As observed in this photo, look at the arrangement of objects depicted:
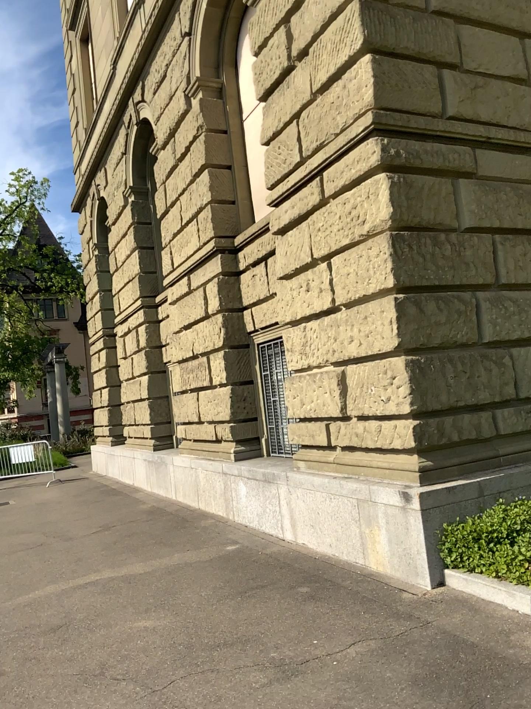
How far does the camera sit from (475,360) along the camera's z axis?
4863 mm

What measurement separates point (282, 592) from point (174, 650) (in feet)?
3.51

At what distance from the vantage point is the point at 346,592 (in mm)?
4398

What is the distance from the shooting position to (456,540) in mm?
4340

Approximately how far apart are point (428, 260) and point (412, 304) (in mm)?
415

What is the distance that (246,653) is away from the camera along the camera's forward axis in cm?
360

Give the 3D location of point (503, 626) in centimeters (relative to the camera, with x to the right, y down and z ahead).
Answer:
(147, 171, 361)

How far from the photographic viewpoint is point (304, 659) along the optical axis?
3.44 meters

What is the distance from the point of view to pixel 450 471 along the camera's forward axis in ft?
15.3

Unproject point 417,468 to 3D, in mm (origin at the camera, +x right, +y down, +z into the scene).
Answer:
(1222, 965, 4676)

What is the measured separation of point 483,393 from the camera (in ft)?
15.8

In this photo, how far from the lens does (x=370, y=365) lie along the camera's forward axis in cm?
488

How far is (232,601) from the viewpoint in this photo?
4434 mm

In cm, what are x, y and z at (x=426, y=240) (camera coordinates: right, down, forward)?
(135, -88, 491)

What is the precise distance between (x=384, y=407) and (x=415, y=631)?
1693 mm
